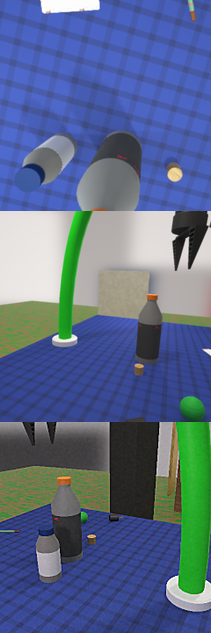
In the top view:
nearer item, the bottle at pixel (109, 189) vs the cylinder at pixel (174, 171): The bottle
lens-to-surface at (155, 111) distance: 366mm
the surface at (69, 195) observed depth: 415mm
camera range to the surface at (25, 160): 320mm
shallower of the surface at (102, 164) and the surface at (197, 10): The surface at (102, 164)
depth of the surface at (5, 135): 416mm
